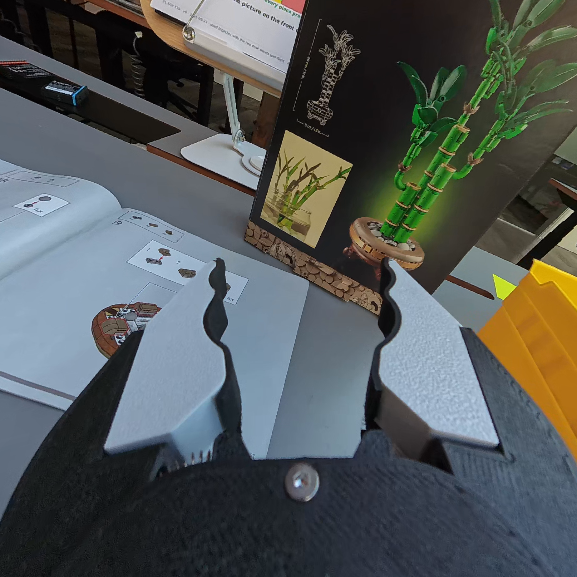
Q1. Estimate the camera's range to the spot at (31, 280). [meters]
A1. 0.204 meters

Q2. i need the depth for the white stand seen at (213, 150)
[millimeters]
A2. 448 millimeters

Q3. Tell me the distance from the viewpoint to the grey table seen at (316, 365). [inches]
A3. 8.9 inches

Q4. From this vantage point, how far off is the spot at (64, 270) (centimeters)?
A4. 21.7 centimeters

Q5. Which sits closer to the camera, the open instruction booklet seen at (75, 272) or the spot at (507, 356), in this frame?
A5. The open instruction booklet seen at (75, 272)

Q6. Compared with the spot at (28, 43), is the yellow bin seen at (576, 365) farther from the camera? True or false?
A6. False

